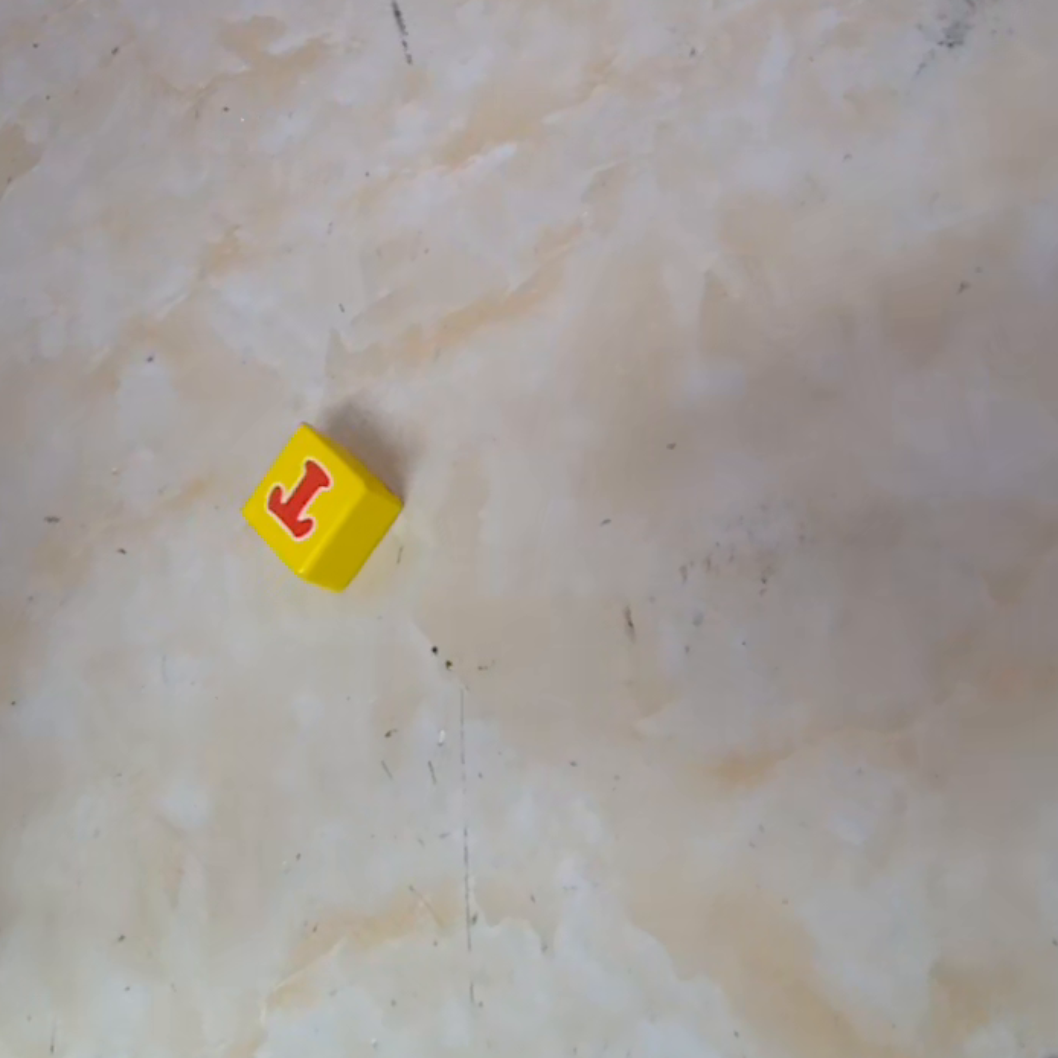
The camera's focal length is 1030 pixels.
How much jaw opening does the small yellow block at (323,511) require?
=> 1.3 inches
